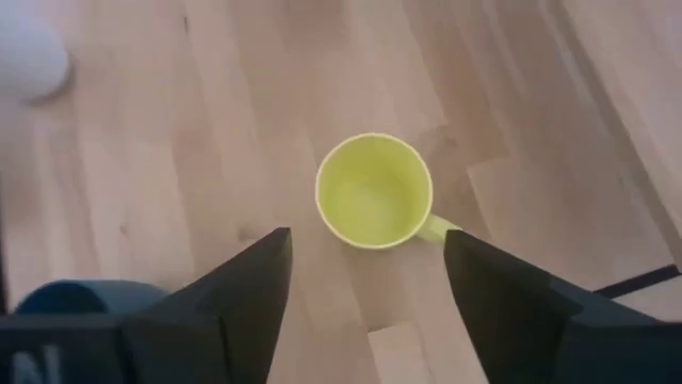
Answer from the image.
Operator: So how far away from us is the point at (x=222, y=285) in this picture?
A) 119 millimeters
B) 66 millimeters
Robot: B) 66 millimeters
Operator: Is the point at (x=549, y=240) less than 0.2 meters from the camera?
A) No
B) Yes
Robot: A) No
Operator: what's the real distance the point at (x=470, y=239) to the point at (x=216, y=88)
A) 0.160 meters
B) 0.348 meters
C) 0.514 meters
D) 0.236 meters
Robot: B) 0.348 meters
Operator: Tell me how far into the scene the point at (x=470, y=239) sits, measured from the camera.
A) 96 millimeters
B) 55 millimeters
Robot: A) 96 millimeters
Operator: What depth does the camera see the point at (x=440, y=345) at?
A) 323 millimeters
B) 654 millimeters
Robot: A) 323 millimeters
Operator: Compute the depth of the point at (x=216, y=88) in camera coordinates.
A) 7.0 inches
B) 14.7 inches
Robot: B) 14.7 inches
